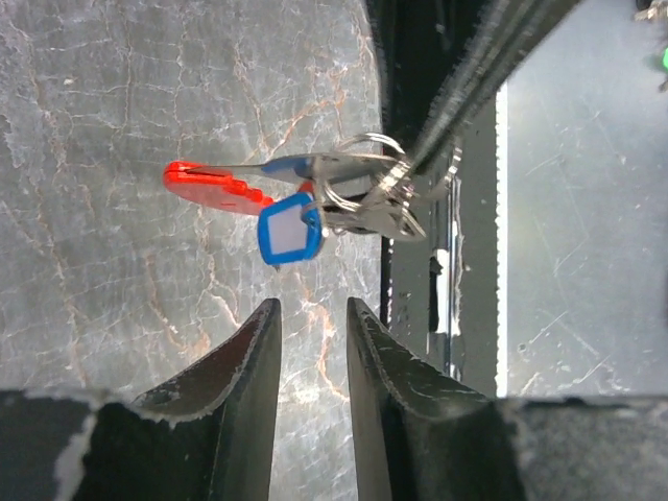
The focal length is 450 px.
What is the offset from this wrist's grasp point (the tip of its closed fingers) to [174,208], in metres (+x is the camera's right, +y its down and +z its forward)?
(-0.095, -0.046, 0.138)

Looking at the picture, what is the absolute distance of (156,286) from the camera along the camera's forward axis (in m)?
0.28

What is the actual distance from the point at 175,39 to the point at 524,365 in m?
0.39

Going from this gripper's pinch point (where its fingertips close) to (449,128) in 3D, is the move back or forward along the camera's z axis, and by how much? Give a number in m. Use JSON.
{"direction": "back", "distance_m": 0.023}

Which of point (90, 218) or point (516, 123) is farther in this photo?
point (516, 123)

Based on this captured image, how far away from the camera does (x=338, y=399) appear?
0.33 m

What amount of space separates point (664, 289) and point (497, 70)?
0.54 meters

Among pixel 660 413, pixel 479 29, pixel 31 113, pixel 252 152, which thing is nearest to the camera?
pixel 660 413

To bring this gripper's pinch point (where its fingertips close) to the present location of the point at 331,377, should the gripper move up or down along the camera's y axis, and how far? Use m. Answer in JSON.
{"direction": "down", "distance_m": 0.074}

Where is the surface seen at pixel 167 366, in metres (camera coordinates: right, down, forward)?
(-0.104, 0.073, 0.278)

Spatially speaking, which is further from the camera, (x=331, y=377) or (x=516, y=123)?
(x=516, y=123)

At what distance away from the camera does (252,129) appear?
1.035ft

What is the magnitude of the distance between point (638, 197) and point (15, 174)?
587mm

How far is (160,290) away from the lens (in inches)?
11.00

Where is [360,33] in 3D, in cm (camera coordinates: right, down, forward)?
(2.1, -17.4, 36.4)

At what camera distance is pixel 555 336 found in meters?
0.44

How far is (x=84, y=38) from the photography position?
0.883ft

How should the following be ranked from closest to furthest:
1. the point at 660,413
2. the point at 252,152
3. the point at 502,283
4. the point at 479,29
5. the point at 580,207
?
the point at 660,413 → the point at 479,29 → the point at 252,152 → the point at 502,283 → the point at 580,207

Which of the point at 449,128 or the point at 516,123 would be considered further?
the point at 516,123

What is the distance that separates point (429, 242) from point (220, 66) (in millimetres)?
211

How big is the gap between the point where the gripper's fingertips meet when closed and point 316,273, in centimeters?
18.2

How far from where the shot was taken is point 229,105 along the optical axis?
0.31 m

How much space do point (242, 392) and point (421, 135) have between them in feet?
0.28

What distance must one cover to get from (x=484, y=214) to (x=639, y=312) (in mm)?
242

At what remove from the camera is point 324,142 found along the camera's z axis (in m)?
0.34

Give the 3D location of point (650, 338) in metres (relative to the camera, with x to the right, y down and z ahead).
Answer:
(0.350, 0.098, 0.507)

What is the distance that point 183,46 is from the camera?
29.7cm
